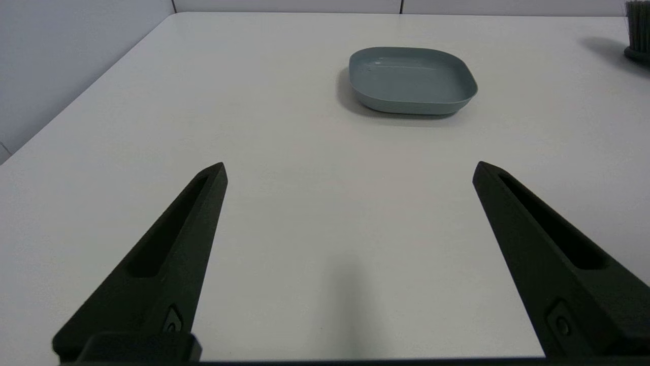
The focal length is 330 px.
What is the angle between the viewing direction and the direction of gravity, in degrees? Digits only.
47
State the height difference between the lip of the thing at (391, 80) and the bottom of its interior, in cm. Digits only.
1.8
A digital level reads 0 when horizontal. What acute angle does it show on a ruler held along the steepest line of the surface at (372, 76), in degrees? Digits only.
5
